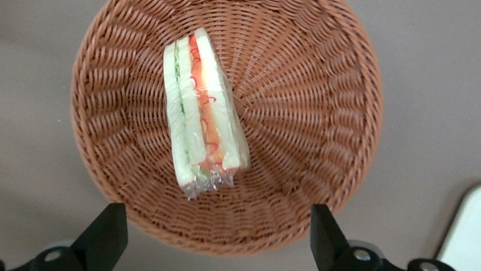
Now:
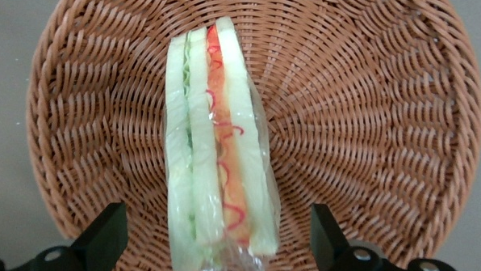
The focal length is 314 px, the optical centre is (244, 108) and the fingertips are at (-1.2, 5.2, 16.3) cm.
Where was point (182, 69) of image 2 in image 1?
[174, 65]
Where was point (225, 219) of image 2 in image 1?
[207, 149]
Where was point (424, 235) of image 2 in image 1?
[354, 166]
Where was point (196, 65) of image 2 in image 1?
[183, 62]
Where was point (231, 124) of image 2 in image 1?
[207, 95]
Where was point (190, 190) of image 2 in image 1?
[184, 136]
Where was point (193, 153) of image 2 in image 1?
[184, 114]
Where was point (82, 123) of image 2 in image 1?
[108, 112]
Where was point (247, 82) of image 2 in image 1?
[217, 69]
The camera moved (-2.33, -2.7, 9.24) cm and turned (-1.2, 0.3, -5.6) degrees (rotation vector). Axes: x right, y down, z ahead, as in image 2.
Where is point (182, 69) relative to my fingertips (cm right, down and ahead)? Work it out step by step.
Same point in image 1: (174, 65)
Lens distortion: small, but the shift is too small to rely on once the turn is undone
Depth by eye ≈ 18.1 cm
Right of the camera = (x - centre x) × depth / focal length = (182 - 244) × 18.1 / 314 = -3.6 cm
Down from the camera = (y - centre y) × depth / focal length = (69 - 108) × 18.1 / 314 = -2.2 cm
From the fingertips = (right, down, depth) - fingertips = (-3.6, -2.2, 18.1) - (-1.2, 5.2, 16.3) = (-2.4, -7.4, 1.8) cm
Is that point where the fingertips would close? no
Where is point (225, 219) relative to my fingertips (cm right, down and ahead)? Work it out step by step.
Same point in image 1: (207, 149)
Lens distortion: small
Corrected for the turn = (207, 149) rotated by (1.2, -0.3, 5.6) degrees = (202, 138)
Shift in y = 138 - 219 = -81 px
Pixels from centre = 138 - 108 = 30 px
Depth = (focal length × move down - pixels from centre × move ahead) / shift = (314 × (-2.7) - 30 × 9.24) / (-81) = (-847.8 - 277.2) / (-81) = -1125 / (-81) = 13.9 cm
Right of the camera = (x - centre x) × depth / focal length = (225 - 244) × 13.9 / 314 = -0.8 cm
Down from the camera = (y - centre y) × depth / focal length = (219 - 108) × 13.9 / 314 = 4.9 cm
From the fingertips = (right, down, depth) - fingertips = (-0.8, 4.9, 13.9) - (-1.2, 5.2, 16.3) = (0.4, -0.3, -2.4) cm
Is that point where the fingertips would close? yes
